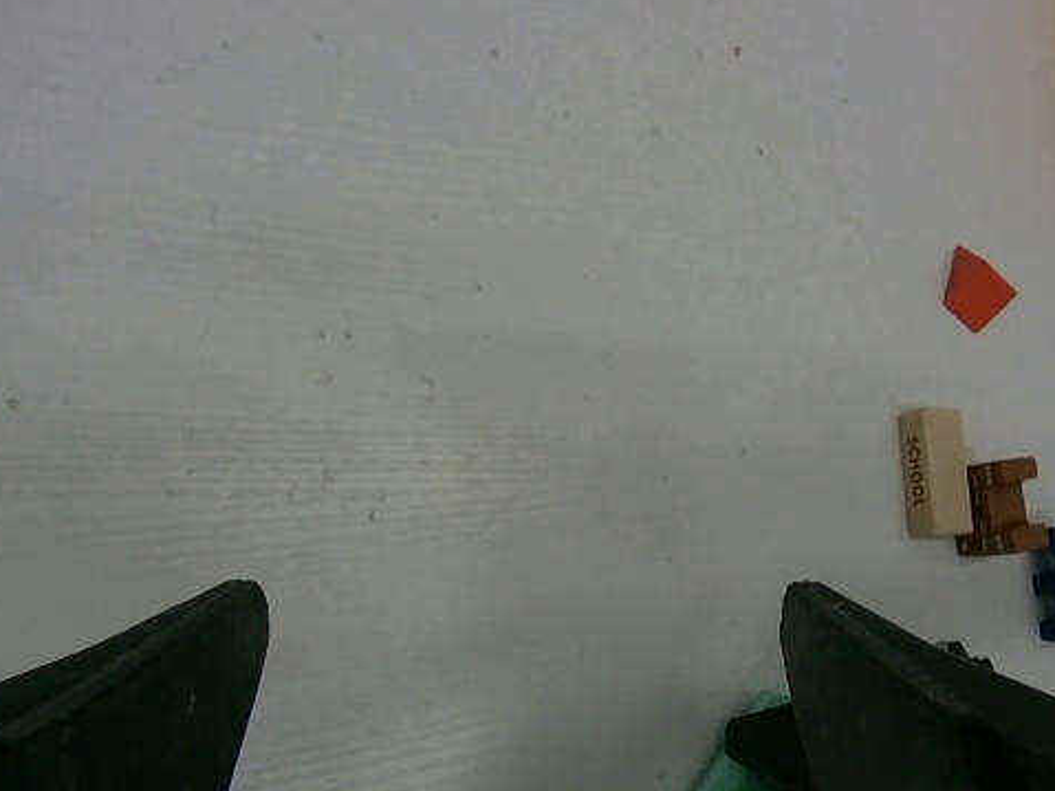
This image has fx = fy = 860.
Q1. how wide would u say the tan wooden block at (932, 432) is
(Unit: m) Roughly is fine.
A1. 0.03

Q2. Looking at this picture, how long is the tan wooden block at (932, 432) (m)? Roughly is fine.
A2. 0.06

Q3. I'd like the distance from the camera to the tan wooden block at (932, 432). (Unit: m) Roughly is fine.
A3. 0.40

